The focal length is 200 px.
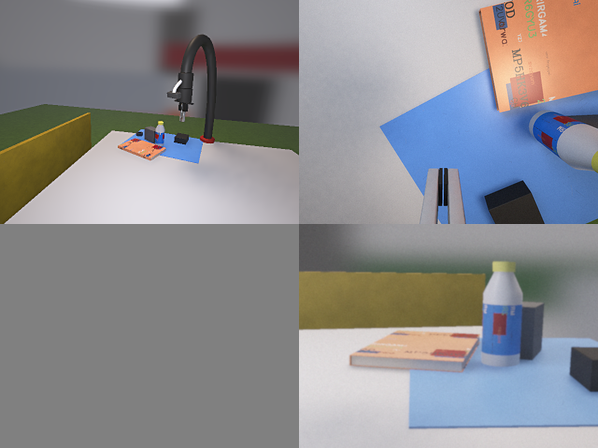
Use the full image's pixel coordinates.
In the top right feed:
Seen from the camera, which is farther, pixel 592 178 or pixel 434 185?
pixel 592 178

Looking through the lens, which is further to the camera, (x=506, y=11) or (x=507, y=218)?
(x=507, y=218)

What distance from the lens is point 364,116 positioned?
312 mm

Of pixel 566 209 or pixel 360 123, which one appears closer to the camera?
pixel 360 123

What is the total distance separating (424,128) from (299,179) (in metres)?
0.235

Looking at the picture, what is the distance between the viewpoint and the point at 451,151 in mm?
324

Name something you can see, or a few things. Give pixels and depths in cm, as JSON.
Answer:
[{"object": "box", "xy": [514, 205], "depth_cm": 30.6}, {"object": "book", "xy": [540, 49], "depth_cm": 27.7}, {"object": "bottle", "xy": [566, 139], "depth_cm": 22.1}]

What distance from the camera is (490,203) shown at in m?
0.320

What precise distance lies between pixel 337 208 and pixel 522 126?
0.351 meters

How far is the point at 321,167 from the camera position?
1.083 ft

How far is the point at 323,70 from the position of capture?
0.296m

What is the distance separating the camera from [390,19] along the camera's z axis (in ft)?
0.924

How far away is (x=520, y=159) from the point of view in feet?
1.078

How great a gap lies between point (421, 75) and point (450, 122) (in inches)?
3.47

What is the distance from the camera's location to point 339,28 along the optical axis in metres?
0.284

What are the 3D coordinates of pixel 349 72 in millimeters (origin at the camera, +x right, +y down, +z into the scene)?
(-150, -60, 297)

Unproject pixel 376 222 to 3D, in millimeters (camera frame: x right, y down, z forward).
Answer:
(-130, 200, 354)

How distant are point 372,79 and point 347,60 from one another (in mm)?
45
